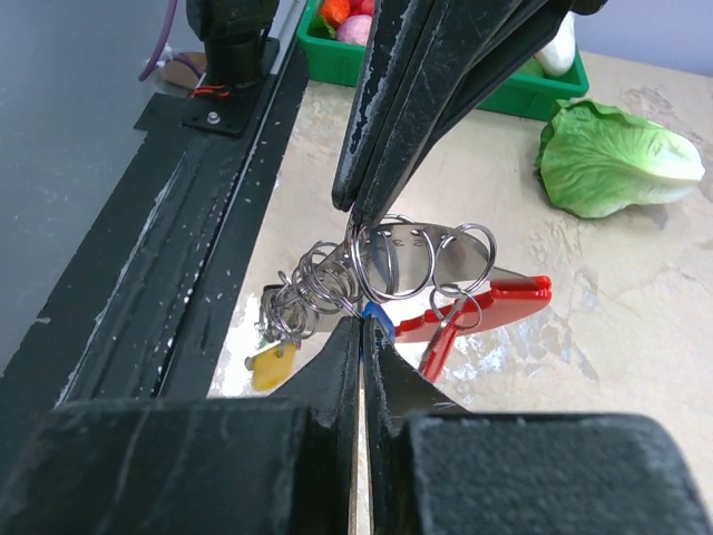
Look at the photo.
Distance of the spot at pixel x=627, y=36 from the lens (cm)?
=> Looks like 71.1 centimetres.
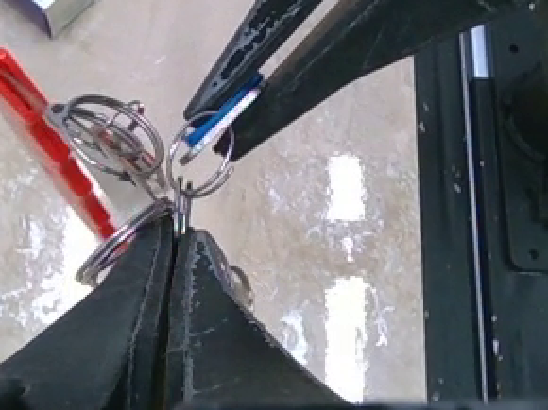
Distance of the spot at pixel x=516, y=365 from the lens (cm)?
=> Looks like 46.3 centimetres.
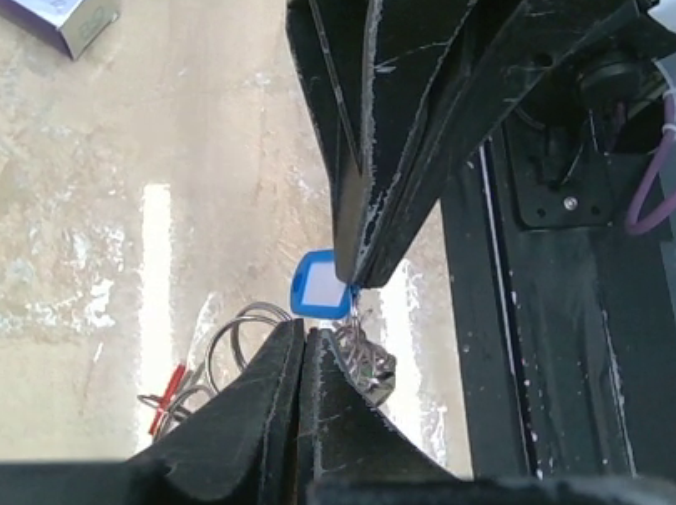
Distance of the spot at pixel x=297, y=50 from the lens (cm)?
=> Looks like 18.0 centimetres.
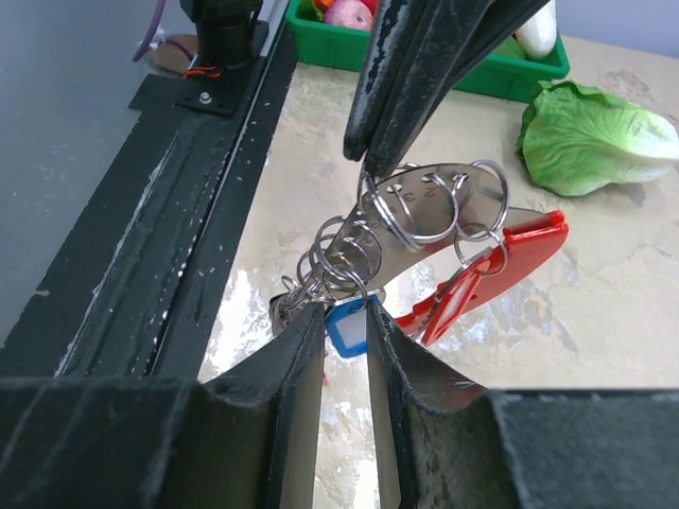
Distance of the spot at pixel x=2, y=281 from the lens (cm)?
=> Looks like 35.1 centimetres.
